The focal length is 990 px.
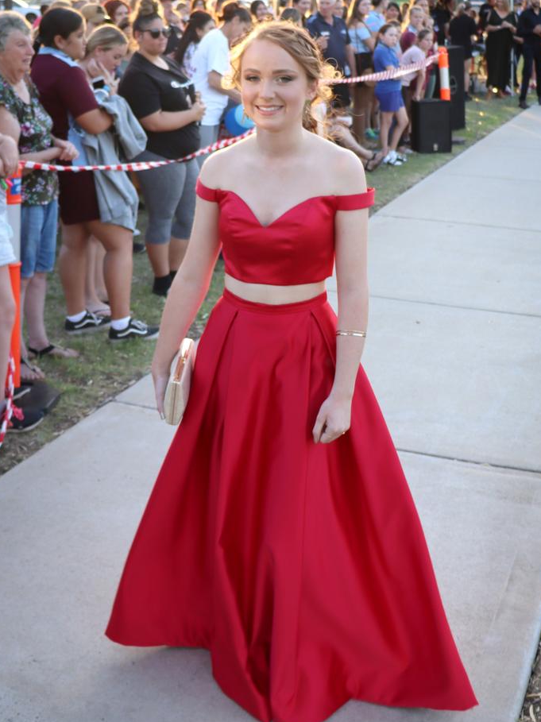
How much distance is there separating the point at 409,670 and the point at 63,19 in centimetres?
405

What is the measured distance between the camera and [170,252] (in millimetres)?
7384

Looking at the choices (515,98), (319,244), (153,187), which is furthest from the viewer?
(515,98)

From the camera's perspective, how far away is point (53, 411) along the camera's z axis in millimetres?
5206

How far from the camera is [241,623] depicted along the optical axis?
118 inches

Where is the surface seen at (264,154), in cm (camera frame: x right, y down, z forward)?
(-2, -59, 284)

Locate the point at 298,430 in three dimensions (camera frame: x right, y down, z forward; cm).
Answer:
(8, 20, 290)

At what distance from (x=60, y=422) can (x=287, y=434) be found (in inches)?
97.5

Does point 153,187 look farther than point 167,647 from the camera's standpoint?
Yes

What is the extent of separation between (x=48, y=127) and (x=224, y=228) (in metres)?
3.00

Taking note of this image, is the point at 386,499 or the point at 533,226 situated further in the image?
the point at 533,226

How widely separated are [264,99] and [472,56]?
1680 cm

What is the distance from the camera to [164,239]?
272 inches

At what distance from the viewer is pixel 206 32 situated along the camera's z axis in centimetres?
818

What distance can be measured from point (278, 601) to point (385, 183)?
879 centimetres

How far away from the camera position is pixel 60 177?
592 centimetres

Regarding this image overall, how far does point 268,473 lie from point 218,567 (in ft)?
1.03

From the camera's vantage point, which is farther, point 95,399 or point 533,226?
point 533,226

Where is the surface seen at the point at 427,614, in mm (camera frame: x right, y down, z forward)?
(477, 772, 3020)

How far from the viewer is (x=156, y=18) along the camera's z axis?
20.6 feet

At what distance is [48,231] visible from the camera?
223 inches

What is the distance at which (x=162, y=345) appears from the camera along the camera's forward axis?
3.07 meters

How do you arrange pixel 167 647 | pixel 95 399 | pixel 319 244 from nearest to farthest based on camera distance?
1. pixel 319 244
2. pixel 167 647
3. pixel 95 399
